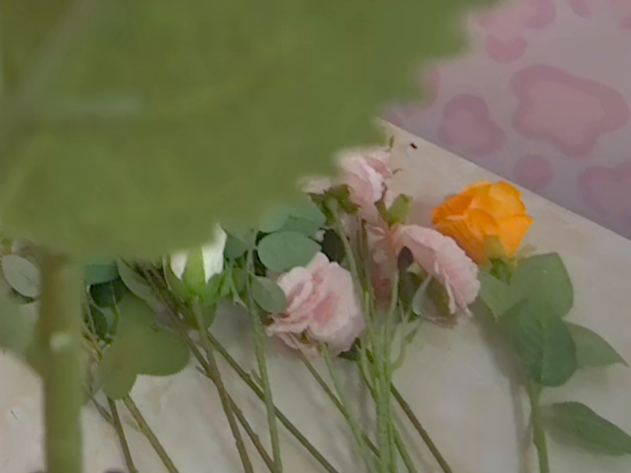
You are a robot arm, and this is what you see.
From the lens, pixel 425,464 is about 48.4 cm away.
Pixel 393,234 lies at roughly 54.5 cm from the camera.
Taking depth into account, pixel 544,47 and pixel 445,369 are 30.6 cm apart.
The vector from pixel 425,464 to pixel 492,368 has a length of 9.5 cm.
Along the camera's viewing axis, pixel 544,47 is 67.9 cm out.
